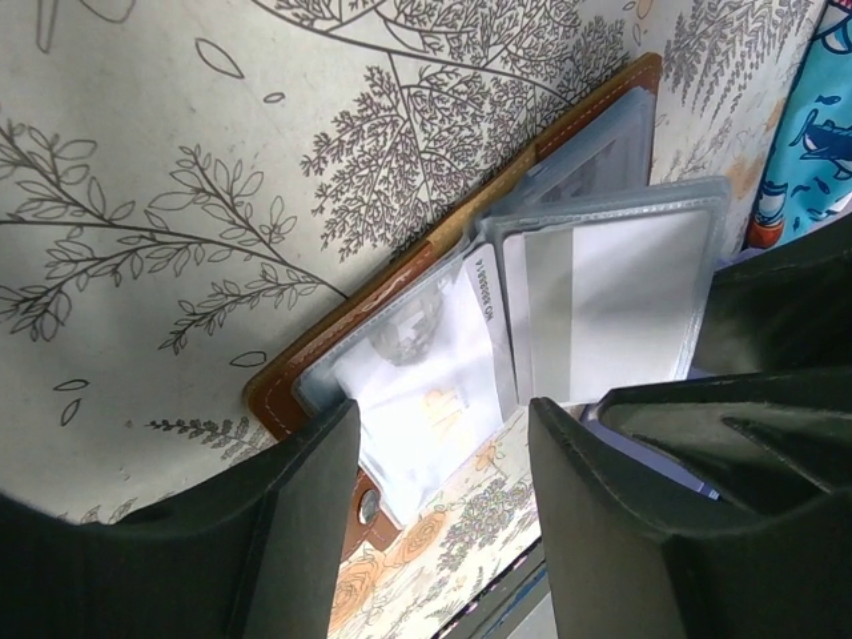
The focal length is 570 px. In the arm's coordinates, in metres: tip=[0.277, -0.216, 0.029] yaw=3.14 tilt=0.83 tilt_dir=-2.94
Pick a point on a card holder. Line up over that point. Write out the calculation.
Card holder: at (270, 389)
Where the gripper would land: (407, 372)
Error right in the picture ≈ -0.036 m
Error up in the picture ≈ 0.019 m (measured parallel to the ground, though from here the point appears below the landing spot)
Picture right, in the arm's axes = (cos(yaw), sin(yaw)) = (cos(3.14), sin(3.14)) = (-1.000, 0.002)
Picture up, in the arm's axes = (-sin(yaw), cos(yaw)) = (-0.002, -1.000)
Move = error right × picture right + error up × picture up = -0.036 × (-1.000, 0.002) + 0.019 × (-0.002, -1.000) = (0.036, -0.019) m
New position = tip + move = (0.277, -0.216) + (0.036, -0.019) = (0.313, -0.235) m
Distance to move = √(0.036² + (-0.019)²) = 0.041 m
Already lined up (within 0.02 m)? 0.041 ≥ 0.02, so no
